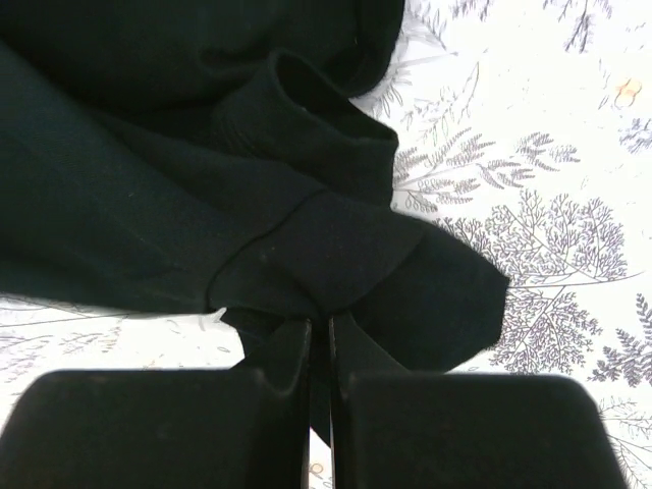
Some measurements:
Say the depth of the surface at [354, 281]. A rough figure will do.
Approx. 15 cm.
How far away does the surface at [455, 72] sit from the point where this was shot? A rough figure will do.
Approx. 19 cm.
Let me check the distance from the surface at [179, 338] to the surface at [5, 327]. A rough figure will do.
Approx. 11 cm.
